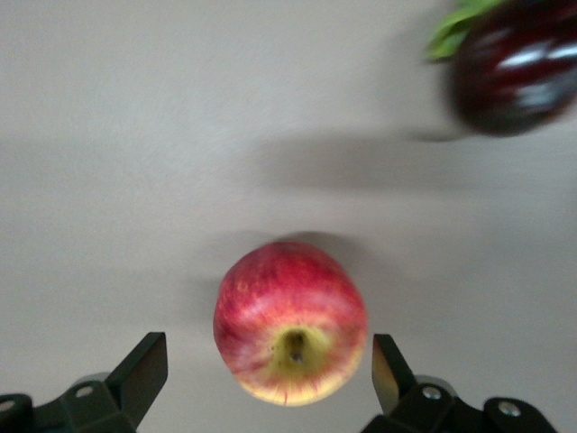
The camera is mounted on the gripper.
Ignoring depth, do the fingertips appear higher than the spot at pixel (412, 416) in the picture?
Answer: yes
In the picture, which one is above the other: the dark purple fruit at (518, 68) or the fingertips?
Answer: the dark purple fruit at (518, 68)
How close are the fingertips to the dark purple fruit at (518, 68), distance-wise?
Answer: 6.3 inches
